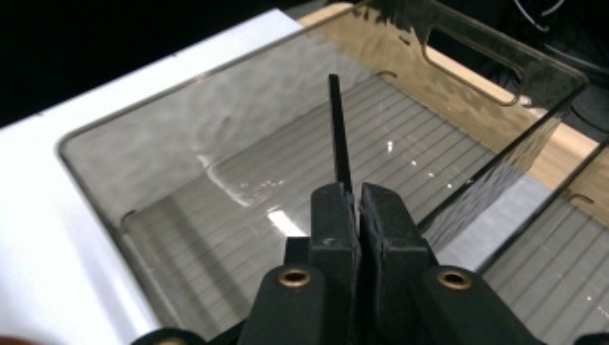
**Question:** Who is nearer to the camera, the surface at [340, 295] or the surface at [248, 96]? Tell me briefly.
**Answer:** Pretty sure it's the surface at [340, 295].

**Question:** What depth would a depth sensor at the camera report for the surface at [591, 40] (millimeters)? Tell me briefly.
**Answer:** I'd estimate 1290 mm.

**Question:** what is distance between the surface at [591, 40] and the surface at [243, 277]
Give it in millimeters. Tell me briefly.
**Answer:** Close to 1532 mm.

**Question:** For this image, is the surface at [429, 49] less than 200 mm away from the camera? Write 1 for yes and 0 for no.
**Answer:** 0

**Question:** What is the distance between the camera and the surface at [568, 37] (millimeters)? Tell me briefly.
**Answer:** Close to 1363 mm.

